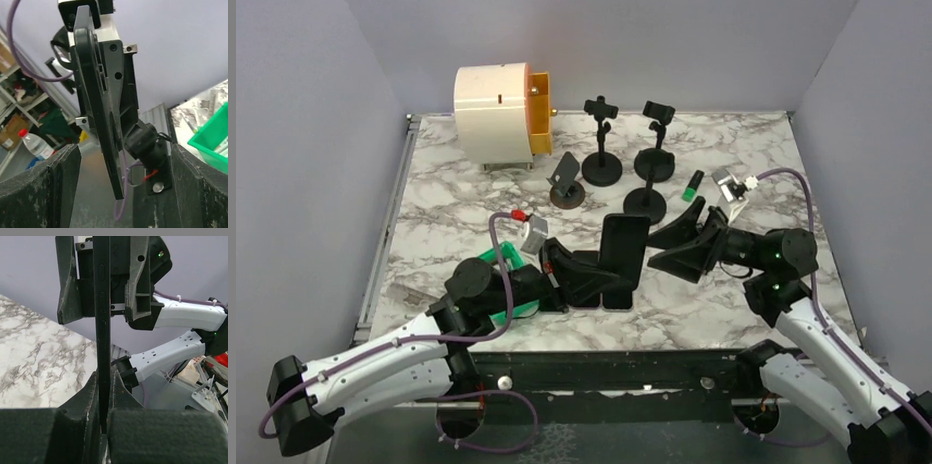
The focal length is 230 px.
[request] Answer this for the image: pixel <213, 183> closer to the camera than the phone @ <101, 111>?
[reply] Yep
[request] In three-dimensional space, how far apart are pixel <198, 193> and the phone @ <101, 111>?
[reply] 7.3 cm
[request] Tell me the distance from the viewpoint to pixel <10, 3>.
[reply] 70.0 cm
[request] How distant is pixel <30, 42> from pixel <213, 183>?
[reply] 80.7 cm
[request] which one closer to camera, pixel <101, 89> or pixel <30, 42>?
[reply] Pixel <101, 89>
